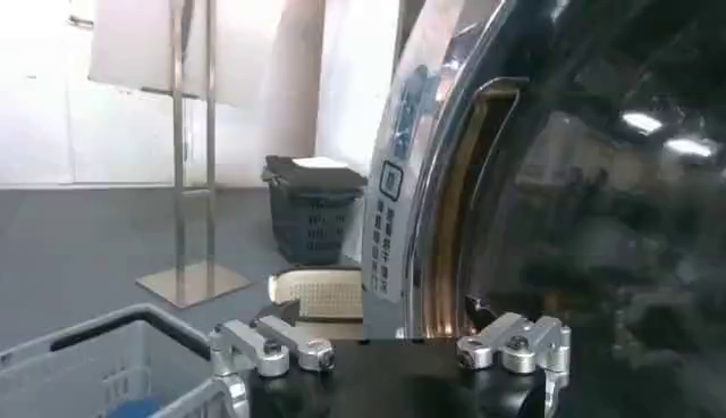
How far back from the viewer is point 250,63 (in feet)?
4.59

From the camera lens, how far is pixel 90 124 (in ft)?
8.53

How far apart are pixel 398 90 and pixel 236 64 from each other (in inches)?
52.71

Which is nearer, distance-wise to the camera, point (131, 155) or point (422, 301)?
point (422, 301)

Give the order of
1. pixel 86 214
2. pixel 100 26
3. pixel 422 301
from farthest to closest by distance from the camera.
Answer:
pixel 86 214, pixel 100 26, pixel 422 301

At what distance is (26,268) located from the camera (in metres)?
1.34

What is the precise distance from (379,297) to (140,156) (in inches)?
123.58

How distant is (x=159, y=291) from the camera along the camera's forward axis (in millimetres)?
1276

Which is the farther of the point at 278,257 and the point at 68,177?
the point at 68,177

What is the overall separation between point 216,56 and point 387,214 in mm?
1311

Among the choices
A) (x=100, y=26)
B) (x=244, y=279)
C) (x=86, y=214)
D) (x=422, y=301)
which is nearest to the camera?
(x=422, y=301)

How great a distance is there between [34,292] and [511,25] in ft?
5.13

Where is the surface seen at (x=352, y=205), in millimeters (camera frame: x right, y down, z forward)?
(-69, -52, 1717)

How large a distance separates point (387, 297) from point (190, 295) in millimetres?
1204

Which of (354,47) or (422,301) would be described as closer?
(422,301)

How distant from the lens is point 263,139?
3150 mm

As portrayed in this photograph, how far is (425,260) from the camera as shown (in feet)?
0.75

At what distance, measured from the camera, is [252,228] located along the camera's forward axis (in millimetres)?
2143

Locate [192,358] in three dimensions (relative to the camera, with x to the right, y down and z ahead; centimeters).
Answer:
(-30.3, 24.5, 64.4)

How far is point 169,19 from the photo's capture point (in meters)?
1.14

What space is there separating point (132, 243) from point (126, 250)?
92 millimetres

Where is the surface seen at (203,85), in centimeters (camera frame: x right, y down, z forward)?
(-56.6, -45.0, 128.9)

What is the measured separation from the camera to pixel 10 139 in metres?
2.39
